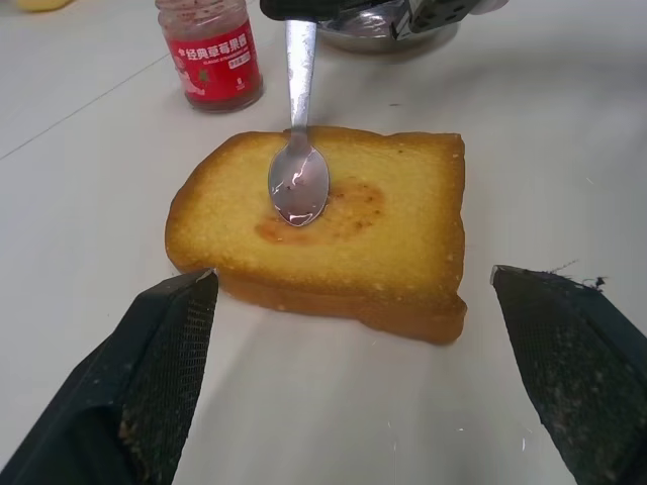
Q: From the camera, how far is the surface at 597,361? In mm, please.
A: Maybe 64 mm.
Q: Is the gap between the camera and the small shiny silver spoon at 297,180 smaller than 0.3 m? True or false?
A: true
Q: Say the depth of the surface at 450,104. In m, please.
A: Around 0.272 m.
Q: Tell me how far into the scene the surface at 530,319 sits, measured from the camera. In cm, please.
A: 8.6 cm or so.
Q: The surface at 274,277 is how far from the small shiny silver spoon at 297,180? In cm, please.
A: They're about 4.6 cm apart.
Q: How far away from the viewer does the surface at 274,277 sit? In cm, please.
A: I'd estimate 16.1 cm.
